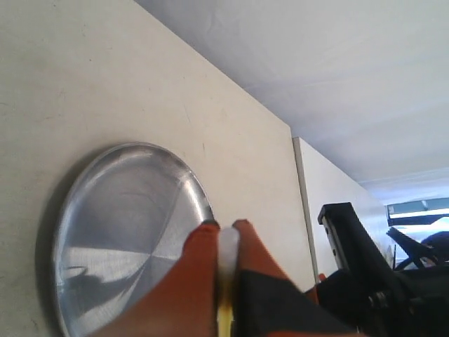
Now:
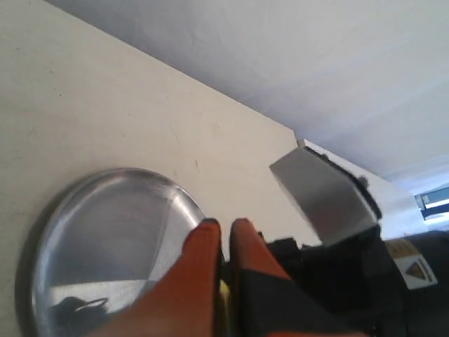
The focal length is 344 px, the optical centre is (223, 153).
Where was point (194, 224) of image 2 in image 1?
[197, 206]
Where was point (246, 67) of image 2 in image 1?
[257, 58]
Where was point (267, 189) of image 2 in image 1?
[261, 181]
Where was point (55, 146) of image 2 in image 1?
[81, 111]
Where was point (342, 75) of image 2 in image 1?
[346, 81]
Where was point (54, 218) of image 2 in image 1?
[78, 183]
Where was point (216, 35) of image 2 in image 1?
[235, 21]
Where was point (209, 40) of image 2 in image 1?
[227, 25]
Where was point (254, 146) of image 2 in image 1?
[255, 137]
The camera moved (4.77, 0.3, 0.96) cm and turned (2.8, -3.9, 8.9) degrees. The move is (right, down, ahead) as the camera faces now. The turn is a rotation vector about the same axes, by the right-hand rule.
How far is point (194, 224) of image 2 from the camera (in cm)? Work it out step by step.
Match in image 1: (197, 206)
Lens distortion: small
Without the rotation = (197, 206) rotated by (-2.8, 3.9, -8.9) degrees = (230, 225)
Parallax in x = 230 − 194 = 36 px
Pixels from centre = 230 − 223 = 7 px
Depth = (focal length × move right − pixels from centre × move ahead) ÷ parallax = (344 × 4.77 − 7 × 0.96) ÷ 36 = (1640.88 − 6.72) ÷ 36 = 1634.16 ÷ 36 = 45.4 cm
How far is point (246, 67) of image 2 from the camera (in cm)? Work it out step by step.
Match in image 1: (257, 58)
Lens distortion: small
Without the rotation = (257, 58) rotated by (-2.8, 3.9, -8.9) degrees = (266, 69)
Parallax in x = 266 − 246 = 20 px
Pixels from centre = 266 − 223 = 43 px
Depth = (focal length × move right − pixels from centre × move ahead) ÷ parallax = (344 × 4.77 − 43 × 0.96) ÷ 20 = (1640.88 − 41.28) ÷ 20 = 1599.6 ÷ 20 = 80.0 cm
